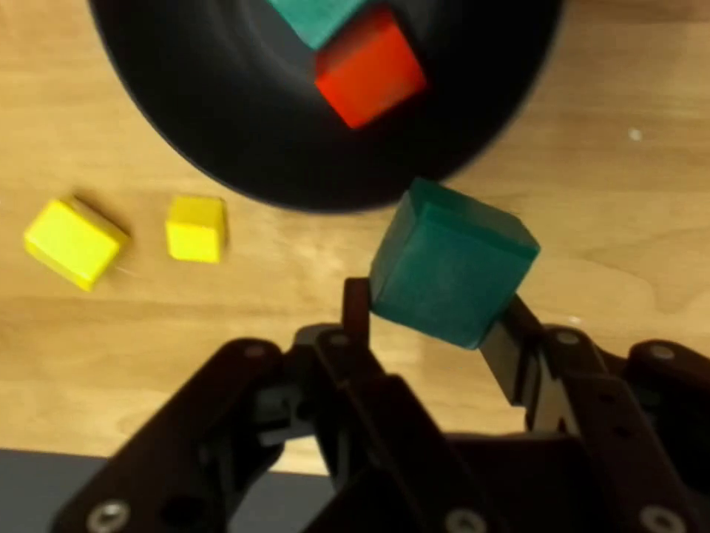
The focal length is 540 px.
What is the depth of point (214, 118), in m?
0.243
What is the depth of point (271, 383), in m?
0.112
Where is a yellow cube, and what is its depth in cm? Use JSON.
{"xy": [74, 239], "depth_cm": 29.6}
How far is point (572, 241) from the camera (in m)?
0.289
